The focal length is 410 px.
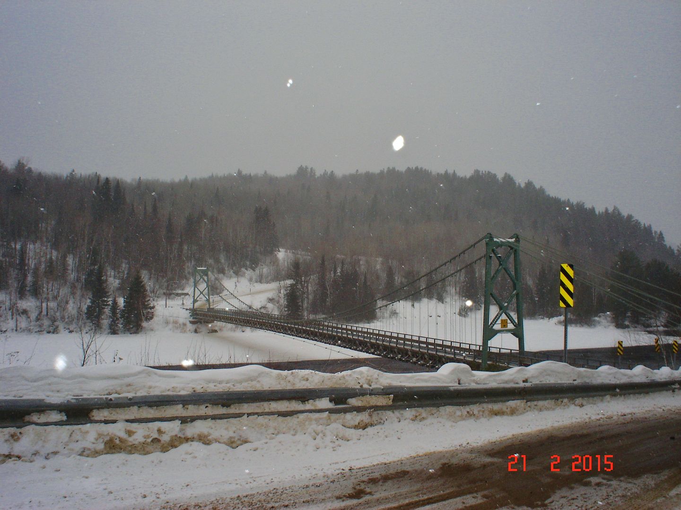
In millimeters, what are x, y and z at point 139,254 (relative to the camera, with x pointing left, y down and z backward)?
(38978, -46, -79625)

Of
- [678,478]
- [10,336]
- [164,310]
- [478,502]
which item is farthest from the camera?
[164,310]

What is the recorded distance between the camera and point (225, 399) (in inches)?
194

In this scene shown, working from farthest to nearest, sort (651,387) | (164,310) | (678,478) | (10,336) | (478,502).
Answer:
(164,310) → (10,336) → (651,387) → (678,478) → (478,502)

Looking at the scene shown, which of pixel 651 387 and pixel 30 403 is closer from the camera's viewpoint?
pixel 30 403

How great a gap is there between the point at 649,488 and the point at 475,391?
2.38m

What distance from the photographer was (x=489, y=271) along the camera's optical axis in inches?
803

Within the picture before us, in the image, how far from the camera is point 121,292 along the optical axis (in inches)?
2586

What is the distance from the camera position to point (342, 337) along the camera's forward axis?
3500cm

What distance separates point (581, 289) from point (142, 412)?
64796 millimetres

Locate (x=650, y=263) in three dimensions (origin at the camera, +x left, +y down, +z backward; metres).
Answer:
(-38.06, 1.07, -50.34)

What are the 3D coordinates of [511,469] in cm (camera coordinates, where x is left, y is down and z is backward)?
(-196, 246, -469)

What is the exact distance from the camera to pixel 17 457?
13.2 feet

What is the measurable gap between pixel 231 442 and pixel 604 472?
14.2 ft

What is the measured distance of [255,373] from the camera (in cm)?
569

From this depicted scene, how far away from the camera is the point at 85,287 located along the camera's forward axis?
60188 mm

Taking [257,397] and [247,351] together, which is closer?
[257,397]

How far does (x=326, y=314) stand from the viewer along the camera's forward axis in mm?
66750

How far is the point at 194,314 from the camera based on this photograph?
60719mm

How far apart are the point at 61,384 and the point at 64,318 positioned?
188 ft

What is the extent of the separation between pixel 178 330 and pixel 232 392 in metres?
56.4

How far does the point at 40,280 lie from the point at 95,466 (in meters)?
65.3

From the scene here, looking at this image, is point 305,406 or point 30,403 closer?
point 30,403
